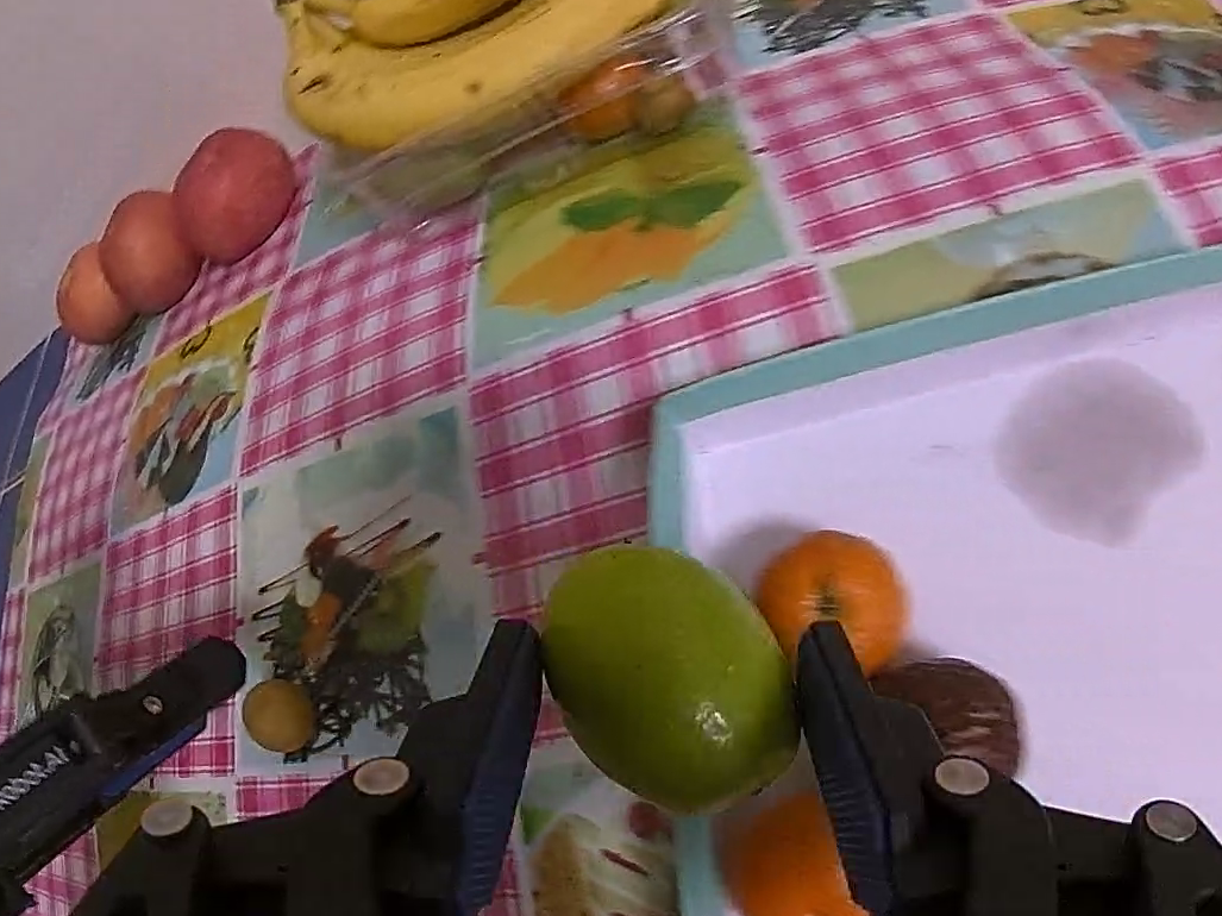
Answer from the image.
Tell me how far into the scene the white tray sits, measured from the camera. (in inches)
Answer:
5.6
What's the range from the camera to the green oval fruit at (668,673)? (in inches)
Answer:
4.2
the green oval fruit at (668,673), width
(in inches)
Answer:
1.4
Looking at this photo, what's the depth of the orange fruit at (787,883)? (in inches)
Answer:
4.9
